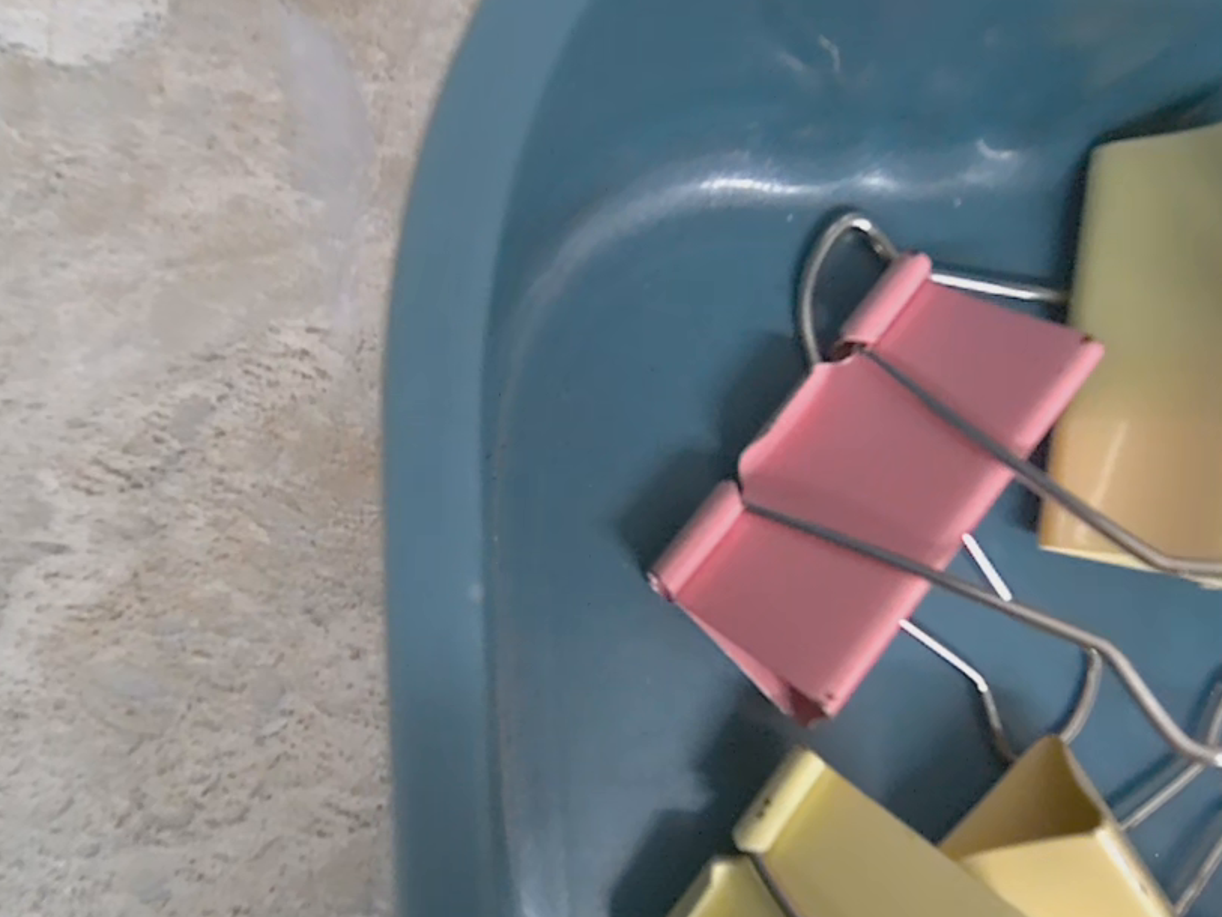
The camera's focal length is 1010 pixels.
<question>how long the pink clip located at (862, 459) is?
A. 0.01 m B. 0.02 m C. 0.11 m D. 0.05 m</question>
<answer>D</answer>
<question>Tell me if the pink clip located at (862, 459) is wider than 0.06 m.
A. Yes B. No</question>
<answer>B</answer>
